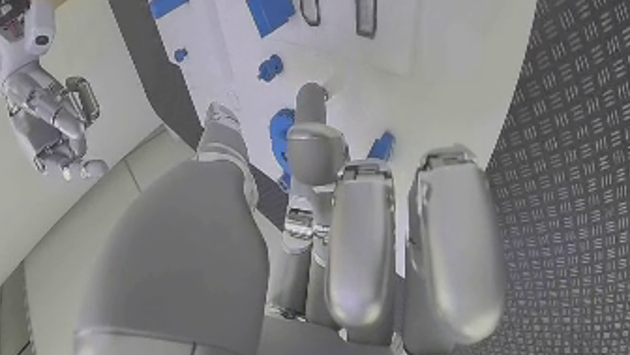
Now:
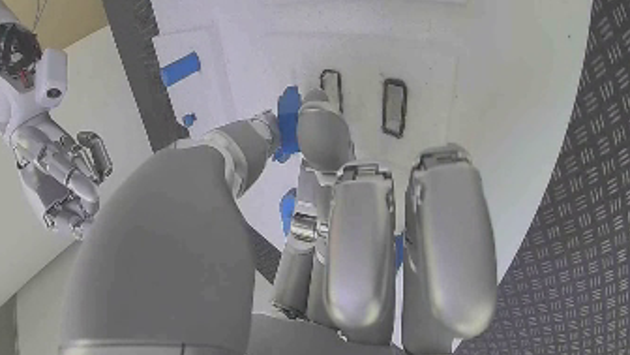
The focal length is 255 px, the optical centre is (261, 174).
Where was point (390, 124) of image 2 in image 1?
[364, 26]
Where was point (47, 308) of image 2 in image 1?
[52, 267]
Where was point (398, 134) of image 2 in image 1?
[371, 34]
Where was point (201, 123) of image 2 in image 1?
[192, 56]
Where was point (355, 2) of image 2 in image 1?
out of view
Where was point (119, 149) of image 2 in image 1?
[114, 101]
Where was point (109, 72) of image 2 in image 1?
[101, 25]
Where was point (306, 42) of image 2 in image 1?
out of view
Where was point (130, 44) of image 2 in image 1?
out of view
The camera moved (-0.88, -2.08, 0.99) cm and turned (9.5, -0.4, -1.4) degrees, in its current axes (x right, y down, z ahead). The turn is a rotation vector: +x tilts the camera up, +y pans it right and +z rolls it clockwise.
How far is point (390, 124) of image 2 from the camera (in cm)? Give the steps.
In image 1: (364, 26)
Lens distortion: too large to triangulate
Depth ≈ 11.5 cm
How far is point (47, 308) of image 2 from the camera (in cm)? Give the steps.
In image 1: (52, 267)
Lens distortion: too large to triangulate
Depth ≈ 105.9 cm
